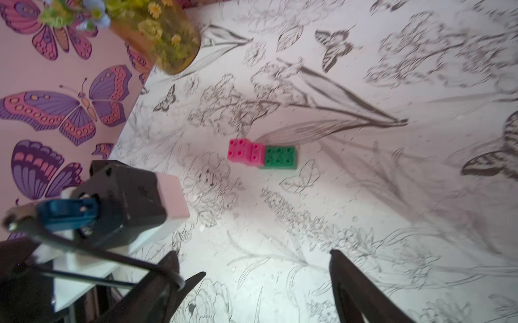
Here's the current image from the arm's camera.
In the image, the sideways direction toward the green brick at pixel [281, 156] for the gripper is right.
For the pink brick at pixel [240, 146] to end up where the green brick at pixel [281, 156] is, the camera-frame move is 6 centimetres to the right, 1 centimetre down and 1 centimetre forward.
